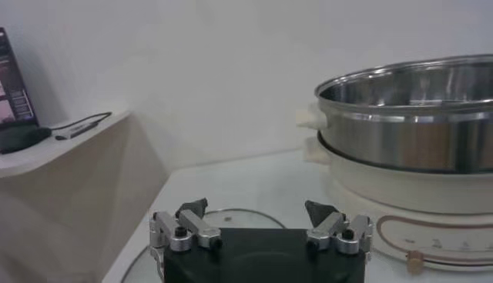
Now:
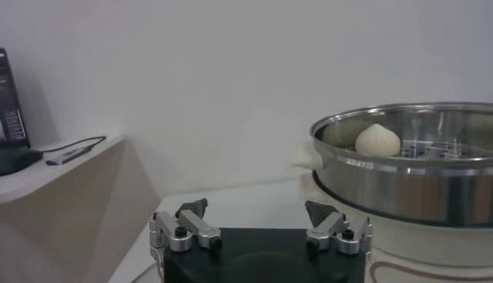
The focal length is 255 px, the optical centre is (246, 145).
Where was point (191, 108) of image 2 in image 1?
[194, 81]
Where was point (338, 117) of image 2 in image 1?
[343, 79]
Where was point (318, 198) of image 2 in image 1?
[324, 159]
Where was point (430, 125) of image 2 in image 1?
[439, 83]
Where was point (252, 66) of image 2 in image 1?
[254, 33]
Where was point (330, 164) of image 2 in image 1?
[335, 121]
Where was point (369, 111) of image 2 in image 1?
[375, 71]
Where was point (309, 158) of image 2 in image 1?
[313, 117]
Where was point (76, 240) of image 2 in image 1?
[91, 216]
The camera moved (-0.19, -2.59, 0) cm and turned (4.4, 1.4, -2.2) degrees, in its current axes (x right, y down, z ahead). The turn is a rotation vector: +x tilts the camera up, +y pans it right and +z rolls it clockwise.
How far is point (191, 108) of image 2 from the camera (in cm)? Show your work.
Same point in image 1: (194, 81)
Lens distortion: small
Corrected for the turn = (194, 81) rotated by (-4.4, -1.4, 2.2) degrees = (190, 99)
Disparity in y = 99 - 108 = -9 px, too small to triangulate
Depth by eye ~ 66.7 cm
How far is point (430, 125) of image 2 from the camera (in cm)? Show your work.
Same point in image 1: (439, 83)
Lens distortion: small
Corrected for the turn = (439, 83) rotated by (-4.4, -1.4, 2.2) degrees = (429, 111)
Disparity in y = 111 - 125 = -14 px
Pixels from centre = 111 - 145 = -34 px
Depth = (focal length * move down - pixels from centre * move ahead) / disparity = (255 * (-2.59) - (-34) * 0) / (-14) = (-660.45 - 0) / (-14) = -660.45 / (-14) = 47.2 cm
